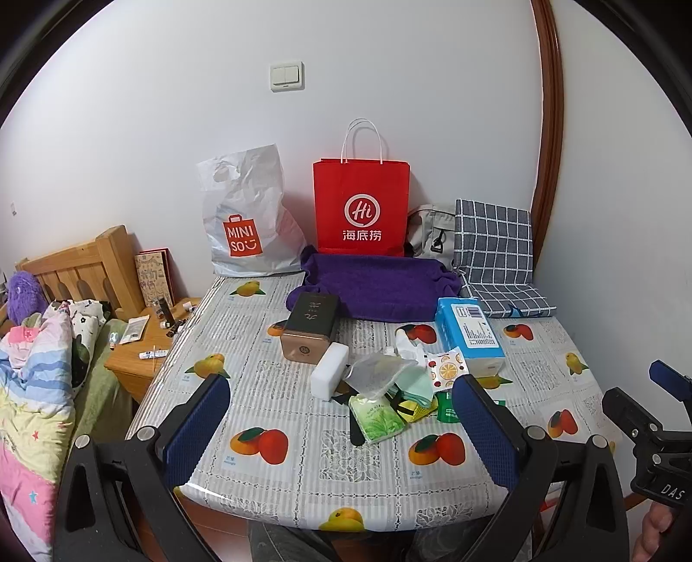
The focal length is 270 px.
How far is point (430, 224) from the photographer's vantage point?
2.130 ft

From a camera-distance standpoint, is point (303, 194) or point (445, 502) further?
point (303, 194)

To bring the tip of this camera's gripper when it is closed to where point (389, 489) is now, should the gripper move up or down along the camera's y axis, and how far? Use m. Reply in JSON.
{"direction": "down", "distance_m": 0.201}

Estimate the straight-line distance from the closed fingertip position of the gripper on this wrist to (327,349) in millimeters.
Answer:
275

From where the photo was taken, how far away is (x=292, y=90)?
0.532 metres

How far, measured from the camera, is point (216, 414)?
0.090 m

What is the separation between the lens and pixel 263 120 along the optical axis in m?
0.580

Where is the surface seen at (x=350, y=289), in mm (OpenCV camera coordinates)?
(21, -24, 608)

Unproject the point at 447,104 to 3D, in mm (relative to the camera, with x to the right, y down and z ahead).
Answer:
(293, -542, 543)

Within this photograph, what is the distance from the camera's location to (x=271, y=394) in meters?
0.386

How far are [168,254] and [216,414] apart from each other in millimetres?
938

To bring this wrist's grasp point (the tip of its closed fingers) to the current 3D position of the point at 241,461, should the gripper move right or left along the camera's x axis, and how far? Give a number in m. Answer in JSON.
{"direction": "left", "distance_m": 0.134}

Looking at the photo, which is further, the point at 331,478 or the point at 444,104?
the point at 444,104

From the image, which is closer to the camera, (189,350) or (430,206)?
(189,350)

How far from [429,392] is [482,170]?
670 mm

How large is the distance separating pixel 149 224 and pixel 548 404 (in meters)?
1.203

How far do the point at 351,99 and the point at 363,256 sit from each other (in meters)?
0.434

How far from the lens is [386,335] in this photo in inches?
19.59

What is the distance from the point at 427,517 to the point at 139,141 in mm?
1151

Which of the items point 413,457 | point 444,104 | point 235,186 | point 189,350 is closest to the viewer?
point 413,457

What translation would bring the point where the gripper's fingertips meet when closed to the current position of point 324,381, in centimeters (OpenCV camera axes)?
(-2.4, 7.7, 22.5)

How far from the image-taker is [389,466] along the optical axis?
294 mm

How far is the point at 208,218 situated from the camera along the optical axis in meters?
0.570

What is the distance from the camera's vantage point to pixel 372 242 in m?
0.662

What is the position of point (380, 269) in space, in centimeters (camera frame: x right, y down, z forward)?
(10.0, -7.9, 67.6)

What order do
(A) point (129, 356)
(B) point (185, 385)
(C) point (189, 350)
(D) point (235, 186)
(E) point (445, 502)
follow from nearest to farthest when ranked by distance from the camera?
(E) point (445, 502) → (B) point (185, 385) → (C) point (189, 350) → (D) point (235, 186) → (A) point (129, 356)

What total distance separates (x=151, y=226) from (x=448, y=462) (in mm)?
1048
